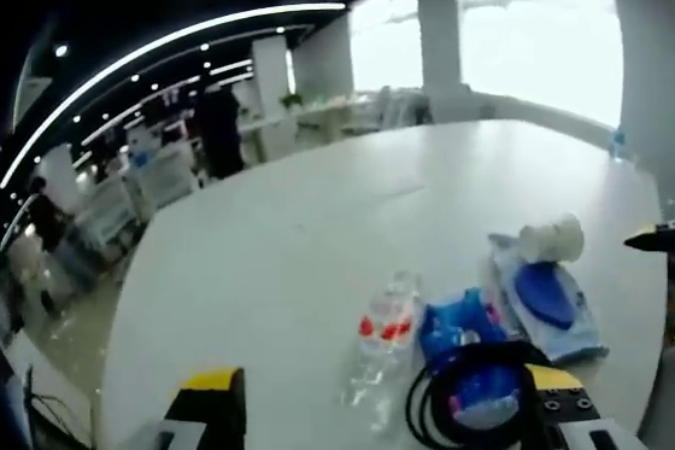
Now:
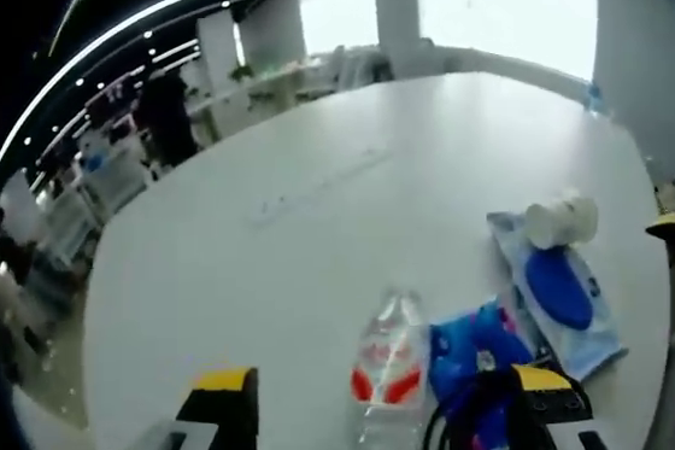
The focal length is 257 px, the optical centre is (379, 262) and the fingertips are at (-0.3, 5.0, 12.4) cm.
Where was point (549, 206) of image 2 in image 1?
[538, 228]
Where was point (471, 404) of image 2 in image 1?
[454, 370]
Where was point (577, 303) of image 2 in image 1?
[561, 308]
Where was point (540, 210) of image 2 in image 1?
[530, 231]
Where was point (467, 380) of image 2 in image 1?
[452, 350]
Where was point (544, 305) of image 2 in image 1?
[527, 305]
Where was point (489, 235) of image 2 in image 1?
[490, 252]
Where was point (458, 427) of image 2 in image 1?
[440, 387]
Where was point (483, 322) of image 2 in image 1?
[469, 307]
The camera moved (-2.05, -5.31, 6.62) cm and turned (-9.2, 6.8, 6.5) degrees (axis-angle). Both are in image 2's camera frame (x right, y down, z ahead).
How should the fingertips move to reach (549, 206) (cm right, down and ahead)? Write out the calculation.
In image 1: (538, 228)
Lens distortion: too large to triangulate
Estimated depth ≈ 22.4 cm
Right of the camera ≈ 18.0 cm
Down from the camera ≈ -5.9 cm
Offset = (right, down, depth) - fingertips = (18.0, -5.9, 22.4) - (-0.3, 5.0, 12.4) = (18.3, -10.9, 10.0) cm
Between the fingers? no
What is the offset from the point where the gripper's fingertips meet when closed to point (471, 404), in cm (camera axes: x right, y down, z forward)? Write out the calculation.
In image 1: (454, 370)
Lens distortion: too large to triangulate
Estimated depth ≈ 15.8 cm
Right of the camera ≈ 6.8 cm
Down from the camera ≈ 10.4 cm
Offset = (right, down, depth) - fingertips = (6.8, 10.4, 15.8) - (-0.3, 5.0, 12.4) = (7.1, 5.4, 3.4) cm
Between the fingers? no
